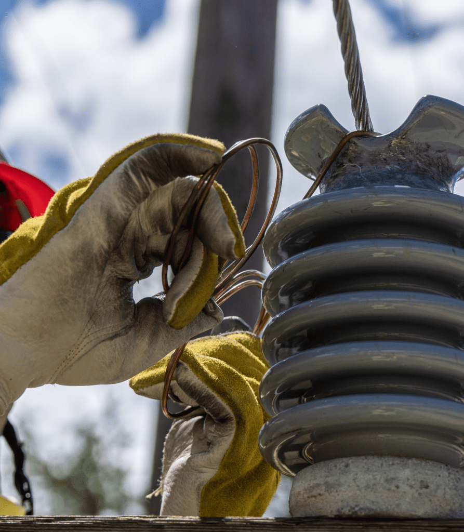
So how far away from us is the spot at pixel (38, 230) in this picture? Answer: around 580mm
1300mm — is the copper tie wire loop at (231, 270) closer than that to the camera? Answer: yes
How far away does the white leather glove at (214, 429) sit from the point where this was shot? Answer: around 723mm
Distance of the spot at pixel (408, 332) from camera < 300mm? Answer: no
Distance, the copper tie wire loop at (231, 270) to the white leather glove at (214, 429)? Answer: around 135mm
Could you tell me how far apart the spot at pixel (309, 215) and the spot at pixel (136, 221) really are? Answer: around 103mm
